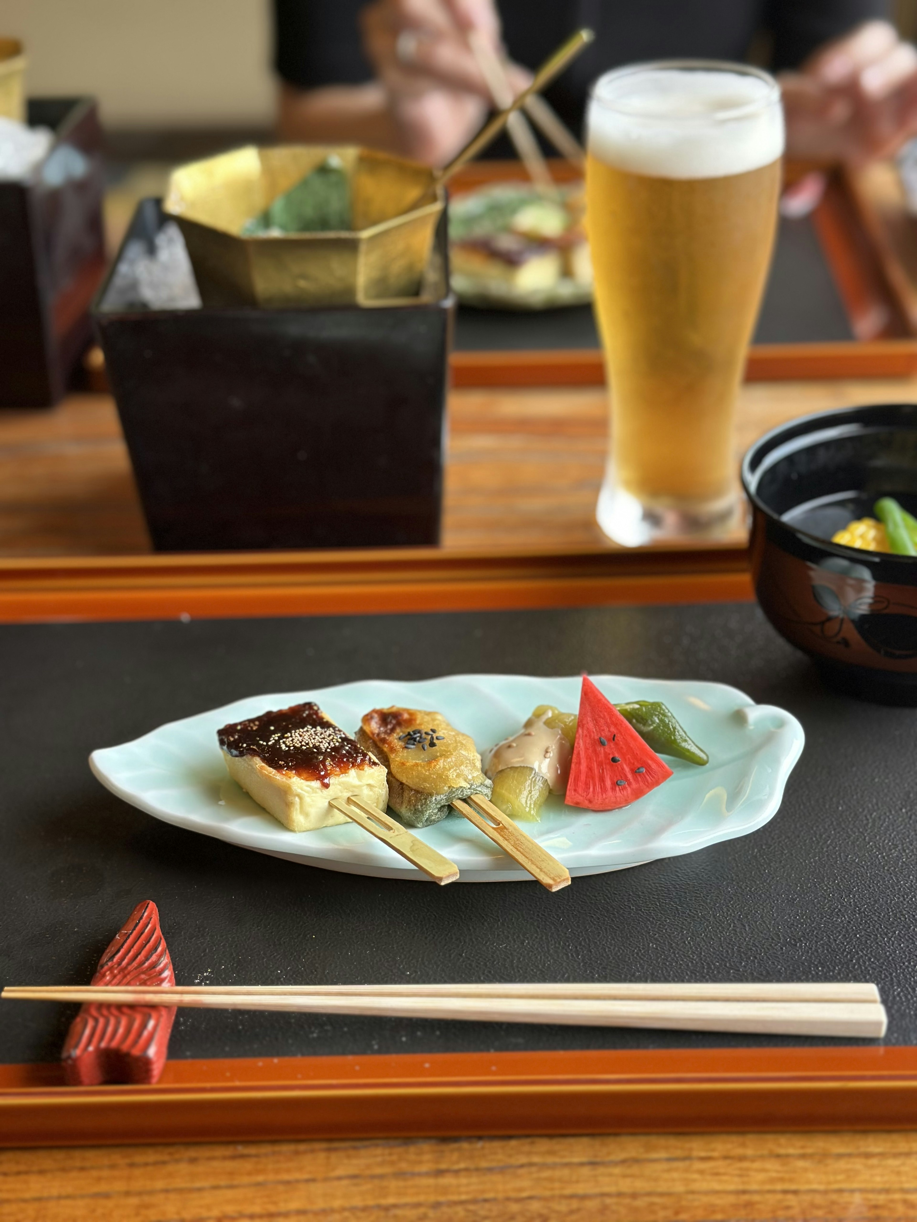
Estimate how far from the lens the gold foil paper box @ 305,255 is. [centimetres] Leave out the unit.
Answer:
67.3
Estimate the true distance between the spot at 535,629 and the black square lacquer box @ 283,417. [centimetres] Leave out the unit.
Answer:
12.6
If I'm looking through this camera, how far away is the black square lacquer box @ 283,417, in centimetres? Leave out the unit.
Answer:
70.0
Give me the range from the camera to the white leaf-shaped plate @ 486,714. [centimetres] Leave out the unit.
Answer:
61.1
How far does the tall beer glass lie from the point of view of this shot, in centimetres? Leave out the unit.
Answer:
68.3
How far away from the viewer does the spot at 331,420 sit, in centimetres? Leave out the unit.
Answer:
70.1
camera to the wooden chopstick @ 541,987 distance pls
[centimetres] Leave out the unit.
Answer:
52.0
